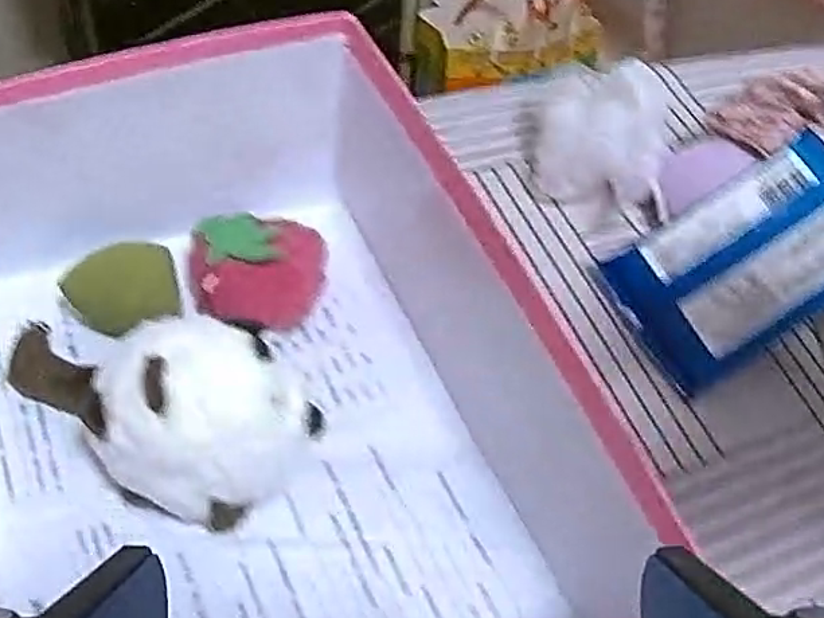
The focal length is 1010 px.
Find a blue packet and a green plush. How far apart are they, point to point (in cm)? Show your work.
Blue packet: at (761, 255), depth ≈ 43.0 cm
Green plush: at (116, 289), depth ≈ 40.0 cm
Difference in the image plane ≈ 27.9 cm
Depth difference = 43.0 − 40.0 = 3.0 cm
Total distance = √(difference in the image plane² + depth difference²) = √(27.9² + 3.0²) = 28.1 cm
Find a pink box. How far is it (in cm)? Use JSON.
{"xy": [492, 255], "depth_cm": 33.7}
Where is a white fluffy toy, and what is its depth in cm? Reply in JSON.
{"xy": [593, 135], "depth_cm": 47.5}
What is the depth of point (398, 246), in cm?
42.3
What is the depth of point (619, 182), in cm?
48.2
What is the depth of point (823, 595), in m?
0.367
